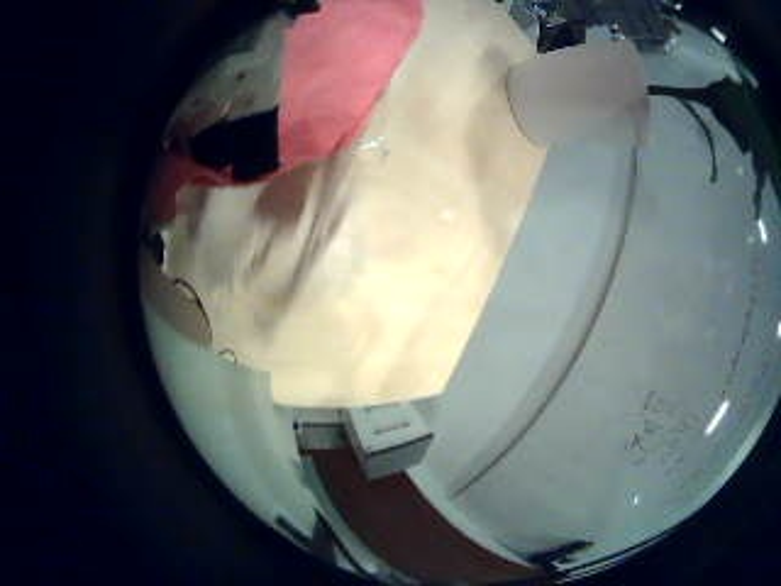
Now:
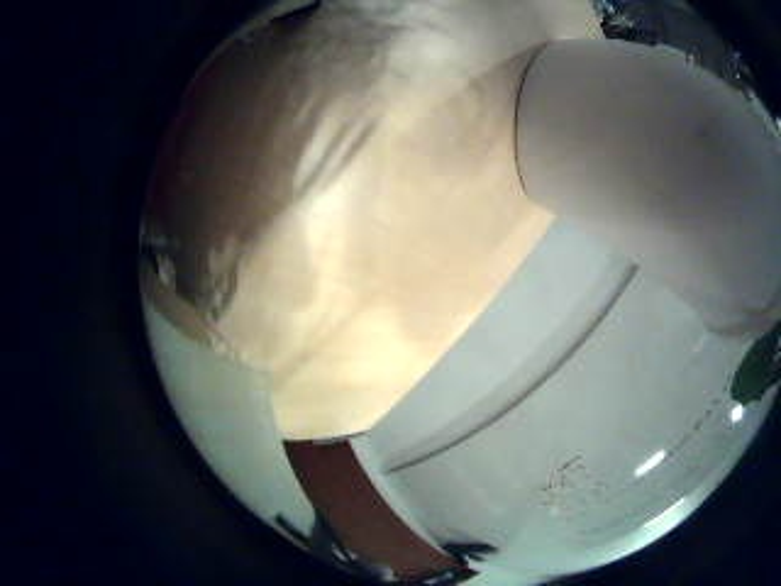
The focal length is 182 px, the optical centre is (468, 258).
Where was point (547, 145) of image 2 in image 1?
[523, 104]
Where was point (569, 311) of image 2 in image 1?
[591, 257]
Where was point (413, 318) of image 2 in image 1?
[485, 198]
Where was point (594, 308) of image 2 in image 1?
[610, 248]
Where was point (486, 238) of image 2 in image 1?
[511, 154]
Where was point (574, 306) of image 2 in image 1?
[594, 252]
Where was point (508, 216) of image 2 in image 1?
[518, 145]
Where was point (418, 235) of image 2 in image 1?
[484, 142]
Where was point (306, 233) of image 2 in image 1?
[448, 127]
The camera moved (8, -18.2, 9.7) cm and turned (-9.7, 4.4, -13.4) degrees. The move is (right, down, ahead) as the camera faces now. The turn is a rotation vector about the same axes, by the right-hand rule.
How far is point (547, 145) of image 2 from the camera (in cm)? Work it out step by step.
In image 1: (523, 104)
Lens distortion: too large to triangulate
Depth ≈ 9.4 cm
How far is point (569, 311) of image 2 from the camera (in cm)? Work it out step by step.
In image 1: (591, 257)
Lens distortion: too large to triangulate
Depth ≈ 54.8 cm
